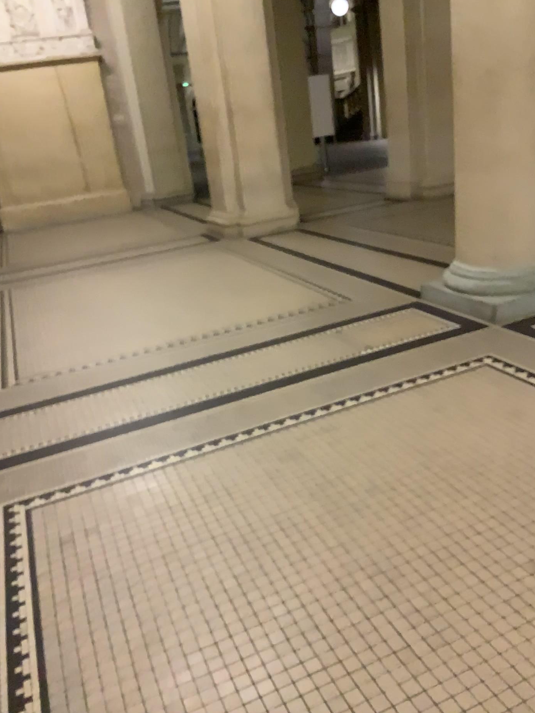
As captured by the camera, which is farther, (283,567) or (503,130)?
(503,130)

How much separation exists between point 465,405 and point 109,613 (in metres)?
1.72

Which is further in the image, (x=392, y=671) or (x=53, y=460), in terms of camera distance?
(x=53, y=460)

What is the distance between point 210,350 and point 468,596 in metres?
2.46

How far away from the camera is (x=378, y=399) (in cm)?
294

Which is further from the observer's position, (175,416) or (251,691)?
(175,416)

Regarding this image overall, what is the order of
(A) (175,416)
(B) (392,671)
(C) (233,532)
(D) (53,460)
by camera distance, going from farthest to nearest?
1. (A) (175,416)
2. (D) (53,460)
3. (C) (233,532)
4. (B) (392,671)

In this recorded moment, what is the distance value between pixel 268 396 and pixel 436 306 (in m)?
1.50

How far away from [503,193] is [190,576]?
2803mm

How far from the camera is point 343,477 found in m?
2.37

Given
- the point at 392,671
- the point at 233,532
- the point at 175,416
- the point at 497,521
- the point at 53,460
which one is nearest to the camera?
the point at 392,671

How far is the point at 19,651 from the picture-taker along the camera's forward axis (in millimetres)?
1762

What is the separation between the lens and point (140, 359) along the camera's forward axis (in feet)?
12.8

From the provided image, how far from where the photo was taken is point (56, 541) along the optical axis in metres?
2.21

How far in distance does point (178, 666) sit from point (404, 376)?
1900 millimetres

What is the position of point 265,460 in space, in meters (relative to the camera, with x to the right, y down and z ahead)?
(-0.01, 0.43, 2.57)

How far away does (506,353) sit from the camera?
3.23 metres

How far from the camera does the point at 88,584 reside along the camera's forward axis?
1980 millimetres

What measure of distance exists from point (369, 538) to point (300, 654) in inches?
19.5

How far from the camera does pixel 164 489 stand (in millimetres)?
2462

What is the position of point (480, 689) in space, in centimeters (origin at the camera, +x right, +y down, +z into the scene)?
(50, 78, 146)

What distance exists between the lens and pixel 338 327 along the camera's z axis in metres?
3.96

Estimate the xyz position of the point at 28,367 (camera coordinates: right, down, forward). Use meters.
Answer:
(-1.54, 0.07, 4.01)
